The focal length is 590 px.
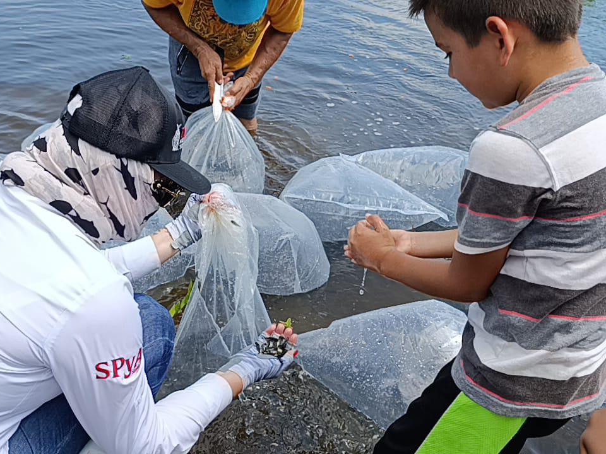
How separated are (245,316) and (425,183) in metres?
1.42

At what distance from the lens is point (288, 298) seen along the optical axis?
257 centimetres

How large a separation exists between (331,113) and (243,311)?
2.71m

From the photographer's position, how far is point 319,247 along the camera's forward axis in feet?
8.45

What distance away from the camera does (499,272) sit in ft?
4.08

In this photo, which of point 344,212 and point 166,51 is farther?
point 166,51

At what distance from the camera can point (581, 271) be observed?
1158 millimetres

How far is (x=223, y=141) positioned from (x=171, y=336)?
4.06ft

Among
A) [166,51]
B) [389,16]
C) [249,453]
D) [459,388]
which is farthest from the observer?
[389,16]

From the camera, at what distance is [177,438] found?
1.60m

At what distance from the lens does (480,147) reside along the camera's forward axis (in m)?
1.10

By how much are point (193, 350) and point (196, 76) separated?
1.53 m

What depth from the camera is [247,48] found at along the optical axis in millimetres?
2958

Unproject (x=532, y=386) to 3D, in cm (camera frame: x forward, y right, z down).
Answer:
(128, 48, 34)

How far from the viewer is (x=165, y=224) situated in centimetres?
259

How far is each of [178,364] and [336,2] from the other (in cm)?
597

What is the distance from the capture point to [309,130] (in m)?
4.23

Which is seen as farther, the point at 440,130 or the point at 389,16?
the point at 389,16

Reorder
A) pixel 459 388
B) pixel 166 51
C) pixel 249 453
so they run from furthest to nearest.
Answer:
pixel 166 51 > pixel 249 453 > pixel 459 388

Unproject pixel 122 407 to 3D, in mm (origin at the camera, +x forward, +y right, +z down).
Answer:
(1352, -417, 418)

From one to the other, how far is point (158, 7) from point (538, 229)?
7.45 feet

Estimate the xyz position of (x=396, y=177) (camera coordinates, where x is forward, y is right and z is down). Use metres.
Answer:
(3.16, 0.49, -0.26)

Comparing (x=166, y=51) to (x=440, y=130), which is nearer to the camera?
(x=440, y=130)
